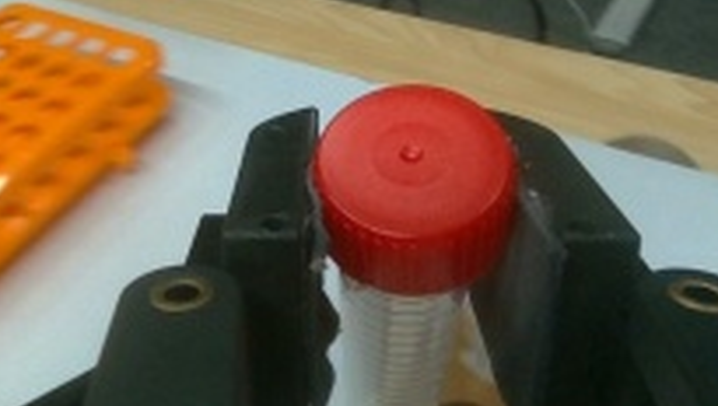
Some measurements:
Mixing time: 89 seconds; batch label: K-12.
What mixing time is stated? The stated mixing time is 89 seconds.
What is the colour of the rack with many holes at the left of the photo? Orange
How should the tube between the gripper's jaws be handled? It should be held upright with a gentle but secure grip to avoid crushing or dropping it.
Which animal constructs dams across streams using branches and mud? The beaver constructs dams across streams using branches and mud.
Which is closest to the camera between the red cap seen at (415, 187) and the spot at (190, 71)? red cap seen at (415, 187)
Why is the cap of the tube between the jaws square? The cap is round, not square.
